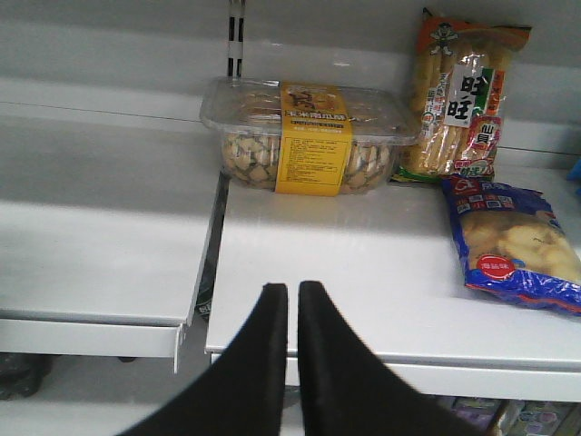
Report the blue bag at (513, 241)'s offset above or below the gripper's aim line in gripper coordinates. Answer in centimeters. down by 11.6 centimeters
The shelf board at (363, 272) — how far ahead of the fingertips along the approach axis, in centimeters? 26.8 centimeters
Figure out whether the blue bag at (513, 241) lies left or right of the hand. right
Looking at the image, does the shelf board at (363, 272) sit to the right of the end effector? yes
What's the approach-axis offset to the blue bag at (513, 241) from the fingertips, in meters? 0.291 meters
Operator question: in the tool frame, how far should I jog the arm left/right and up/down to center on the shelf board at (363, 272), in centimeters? right by 7.2 centimeters and down by 13.8 centimeters
